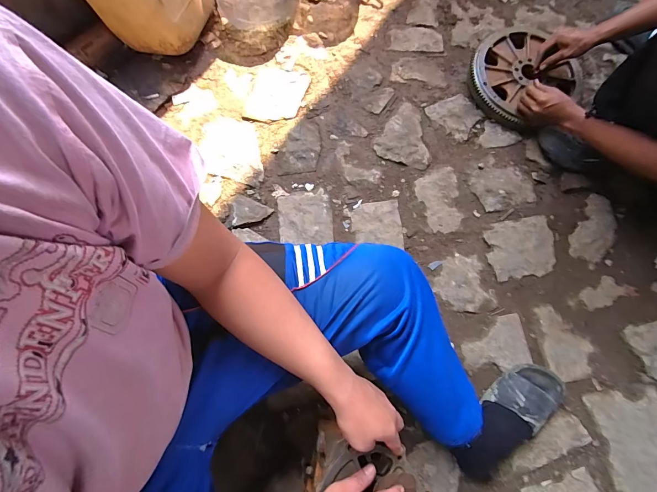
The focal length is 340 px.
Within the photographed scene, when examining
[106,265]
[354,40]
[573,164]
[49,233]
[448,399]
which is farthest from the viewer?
[354,40]

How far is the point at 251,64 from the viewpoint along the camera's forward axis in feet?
3.375

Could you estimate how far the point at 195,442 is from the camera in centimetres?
47.0

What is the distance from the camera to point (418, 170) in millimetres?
943

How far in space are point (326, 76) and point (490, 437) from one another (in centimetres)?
101.0

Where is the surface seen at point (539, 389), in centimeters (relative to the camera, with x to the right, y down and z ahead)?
(46.1, 31.3, 75.1)

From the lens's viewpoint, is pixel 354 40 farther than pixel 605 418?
Yes

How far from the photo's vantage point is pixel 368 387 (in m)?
0.498

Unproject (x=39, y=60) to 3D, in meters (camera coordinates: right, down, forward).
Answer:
(-0.158, -0.101, 0.188)

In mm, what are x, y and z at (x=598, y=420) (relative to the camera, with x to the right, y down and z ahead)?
(608, 392, 774)

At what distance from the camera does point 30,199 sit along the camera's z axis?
188 mm

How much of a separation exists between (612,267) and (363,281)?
2.484 feet

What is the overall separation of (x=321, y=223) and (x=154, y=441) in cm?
61.6

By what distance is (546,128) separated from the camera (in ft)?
2.982

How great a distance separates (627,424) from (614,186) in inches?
22.57

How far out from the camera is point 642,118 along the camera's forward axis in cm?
69.1

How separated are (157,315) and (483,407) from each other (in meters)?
0.718

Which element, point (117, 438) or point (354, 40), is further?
point (354, 40)

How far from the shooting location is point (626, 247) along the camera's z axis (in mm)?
881

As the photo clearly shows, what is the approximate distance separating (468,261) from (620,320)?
37.8 cm

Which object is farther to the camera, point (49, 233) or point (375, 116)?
point (375, 116)

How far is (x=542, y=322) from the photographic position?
0.841 metres

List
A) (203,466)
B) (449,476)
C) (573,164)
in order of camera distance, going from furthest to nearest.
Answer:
(573,164) → (449,476) → (203,466)
